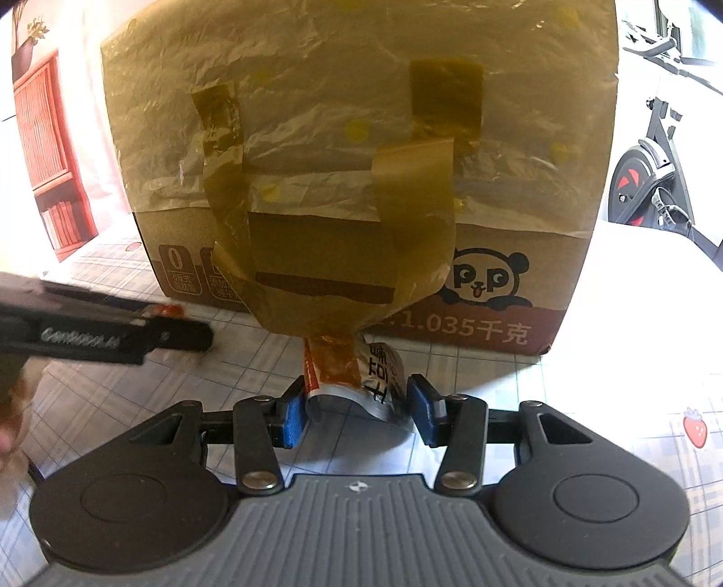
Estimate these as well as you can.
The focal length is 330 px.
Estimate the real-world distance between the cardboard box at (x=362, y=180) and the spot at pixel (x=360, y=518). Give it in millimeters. 129
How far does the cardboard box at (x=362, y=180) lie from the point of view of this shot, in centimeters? 14.2
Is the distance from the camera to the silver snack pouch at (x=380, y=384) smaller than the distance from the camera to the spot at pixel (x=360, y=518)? no
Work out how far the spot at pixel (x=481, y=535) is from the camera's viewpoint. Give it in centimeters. 4.1
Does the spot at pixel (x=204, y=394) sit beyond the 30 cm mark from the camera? no
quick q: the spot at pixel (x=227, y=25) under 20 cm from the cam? yes
